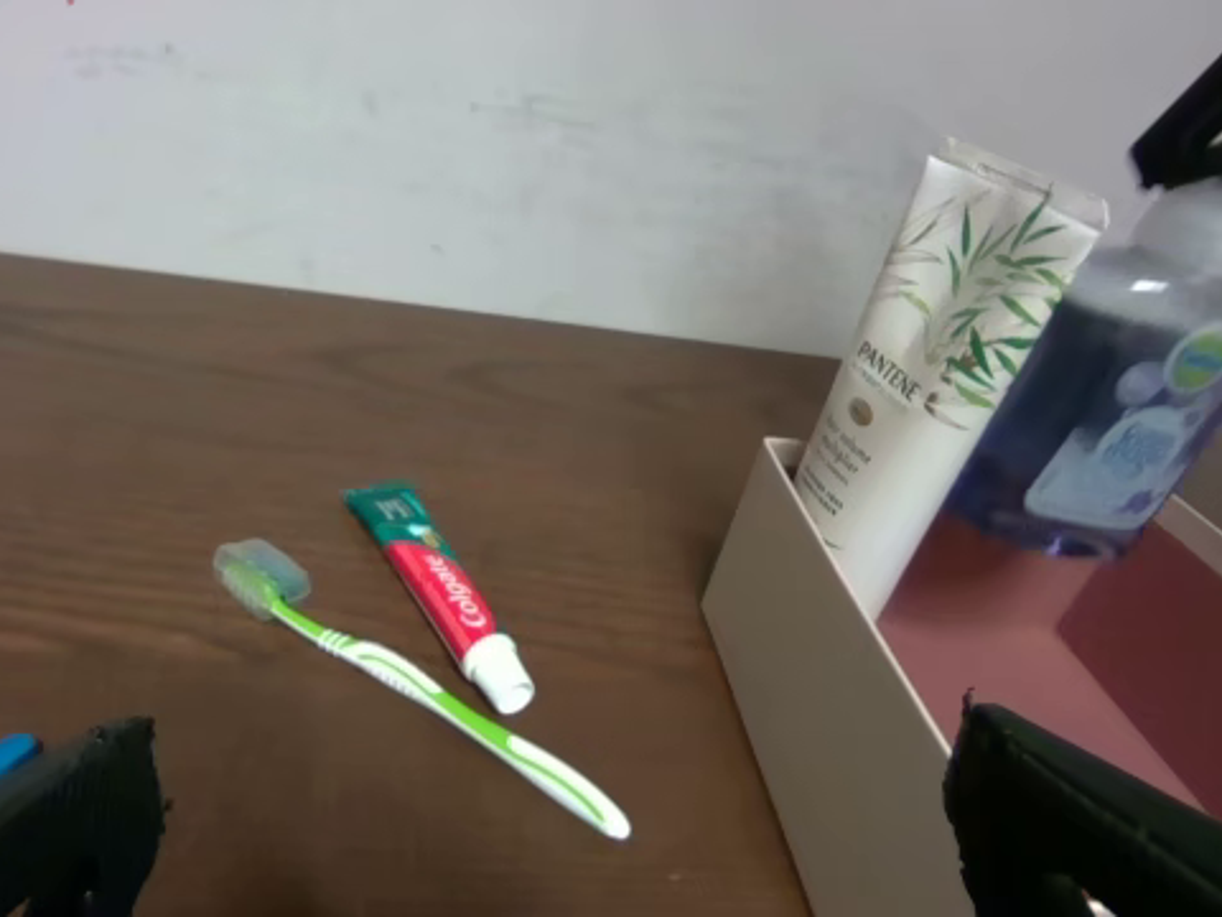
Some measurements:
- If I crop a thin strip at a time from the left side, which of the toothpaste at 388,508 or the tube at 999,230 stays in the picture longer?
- the tube
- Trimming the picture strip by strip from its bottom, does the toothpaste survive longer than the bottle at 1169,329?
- no
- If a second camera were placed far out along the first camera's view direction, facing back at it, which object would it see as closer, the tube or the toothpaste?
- the toothpaste
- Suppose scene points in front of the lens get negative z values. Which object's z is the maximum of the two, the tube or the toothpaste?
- the tube
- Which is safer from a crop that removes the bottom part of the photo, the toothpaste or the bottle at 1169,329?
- the bottle
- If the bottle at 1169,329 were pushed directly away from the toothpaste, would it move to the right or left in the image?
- right
